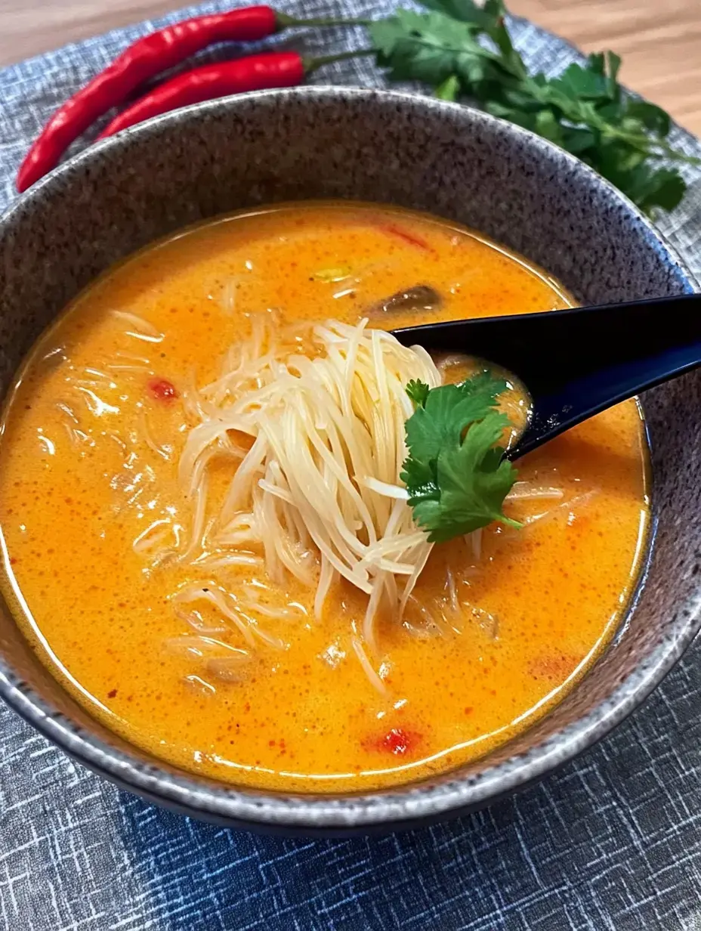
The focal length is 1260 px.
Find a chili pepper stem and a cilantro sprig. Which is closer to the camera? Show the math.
Chili pepper stem: pixel (313, 21), depth: about 41.8 cm
Cilantro sprig: pixel (457, 458), depth: about 29.7 cm
Compare the depths: 29.7 < 41.8
Answer: cilantro sprig
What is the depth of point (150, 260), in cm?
35.7
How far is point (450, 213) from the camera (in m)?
0.365
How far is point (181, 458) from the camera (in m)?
0.320
